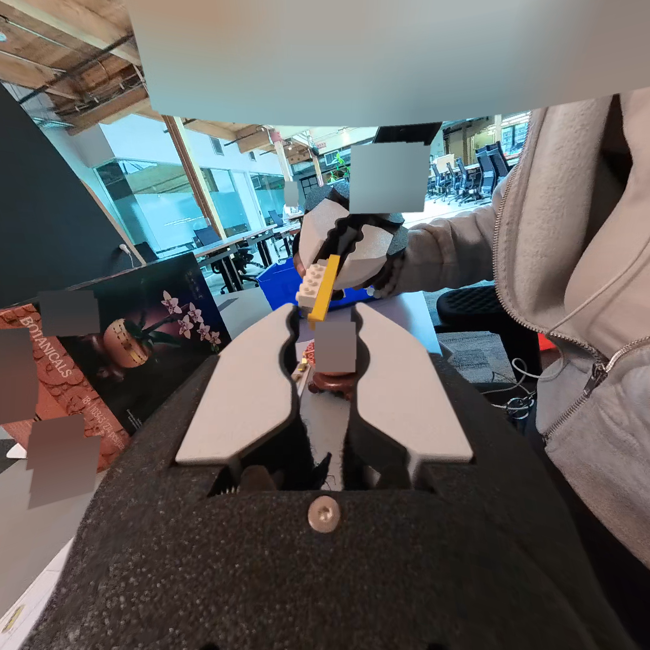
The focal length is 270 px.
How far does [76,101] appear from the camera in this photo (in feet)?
13.074

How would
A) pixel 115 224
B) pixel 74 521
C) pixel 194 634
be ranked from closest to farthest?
pixel 194 634 < pixel 74 521 < pixel 115 224

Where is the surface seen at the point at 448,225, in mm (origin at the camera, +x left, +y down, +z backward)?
(-163, -131, -360)

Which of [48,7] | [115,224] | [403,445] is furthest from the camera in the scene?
[48,7]

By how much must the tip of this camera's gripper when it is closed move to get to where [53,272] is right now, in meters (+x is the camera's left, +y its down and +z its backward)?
(0.383, -0.065, -0.240)

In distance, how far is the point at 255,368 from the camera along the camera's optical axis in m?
0.089

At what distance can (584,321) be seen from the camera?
198 millimetres

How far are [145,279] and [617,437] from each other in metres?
0.495

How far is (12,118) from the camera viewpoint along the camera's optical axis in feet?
1.361

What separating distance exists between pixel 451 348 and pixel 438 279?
130.8 cm

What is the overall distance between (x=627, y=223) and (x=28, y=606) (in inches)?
19.17

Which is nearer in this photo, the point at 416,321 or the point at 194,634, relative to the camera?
the point at 194,634

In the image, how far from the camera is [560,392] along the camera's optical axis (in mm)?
240

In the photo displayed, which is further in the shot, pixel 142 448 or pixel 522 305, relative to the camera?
pixel 522 305

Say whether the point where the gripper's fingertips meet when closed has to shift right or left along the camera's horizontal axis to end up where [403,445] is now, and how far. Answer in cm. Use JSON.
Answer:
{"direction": "right", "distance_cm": 1.8}

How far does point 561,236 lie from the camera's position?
21.4 cm

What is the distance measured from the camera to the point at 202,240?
12.486 ft

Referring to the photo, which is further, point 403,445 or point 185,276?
point 185,276

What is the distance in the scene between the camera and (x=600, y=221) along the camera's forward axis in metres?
0.212

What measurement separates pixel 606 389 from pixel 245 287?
13.972 feet

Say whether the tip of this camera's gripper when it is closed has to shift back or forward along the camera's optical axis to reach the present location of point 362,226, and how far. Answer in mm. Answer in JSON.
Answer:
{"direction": "forward", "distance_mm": 73}

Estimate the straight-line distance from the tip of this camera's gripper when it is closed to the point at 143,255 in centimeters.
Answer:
369.6

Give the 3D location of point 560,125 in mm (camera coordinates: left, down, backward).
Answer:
(-175, -149, -203)

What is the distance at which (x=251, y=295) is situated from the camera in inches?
35.89

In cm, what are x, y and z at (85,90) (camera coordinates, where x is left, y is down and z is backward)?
(345.9, -339.0, -393.8)

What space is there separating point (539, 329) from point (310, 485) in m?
0.234

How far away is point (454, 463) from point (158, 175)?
637.9cm
